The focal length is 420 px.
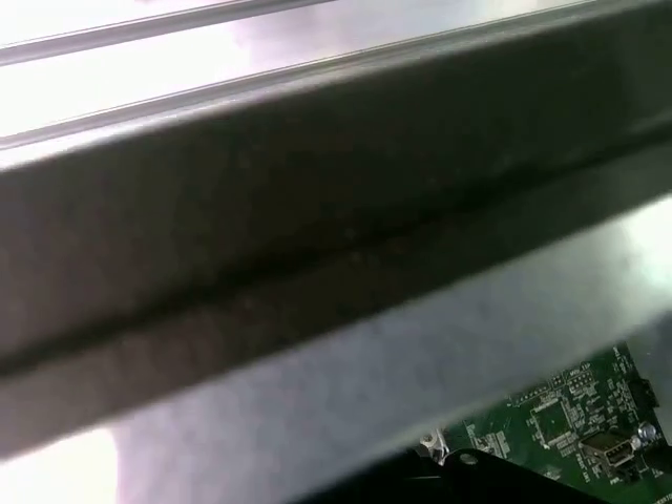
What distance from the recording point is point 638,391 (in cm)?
18.9

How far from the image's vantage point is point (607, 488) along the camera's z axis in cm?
18.1

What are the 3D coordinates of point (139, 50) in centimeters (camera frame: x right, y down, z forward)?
(-8.9, -9.4, 18.9)

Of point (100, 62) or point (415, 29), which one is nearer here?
point (100, 62)

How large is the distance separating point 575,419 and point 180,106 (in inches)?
8.90

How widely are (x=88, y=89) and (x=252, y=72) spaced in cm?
7.3

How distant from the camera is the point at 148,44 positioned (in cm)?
19.0

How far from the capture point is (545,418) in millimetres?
180

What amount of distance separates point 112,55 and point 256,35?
0.07 metres

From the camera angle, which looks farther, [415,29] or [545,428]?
[415,29]

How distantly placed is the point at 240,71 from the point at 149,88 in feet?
0.14

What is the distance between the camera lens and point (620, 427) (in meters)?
0.19

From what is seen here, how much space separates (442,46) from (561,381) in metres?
0.17

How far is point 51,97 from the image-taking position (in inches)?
7.08

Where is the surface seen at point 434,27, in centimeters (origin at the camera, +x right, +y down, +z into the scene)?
(5.3, -12.0, 21.8)

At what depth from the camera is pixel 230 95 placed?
194 mm

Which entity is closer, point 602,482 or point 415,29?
point 602,482

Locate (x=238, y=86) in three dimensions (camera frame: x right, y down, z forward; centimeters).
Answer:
(-4.5, -8.0, 19.5)

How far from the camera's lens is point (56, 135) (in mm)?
178

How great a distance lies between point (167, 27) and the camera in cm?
19.3
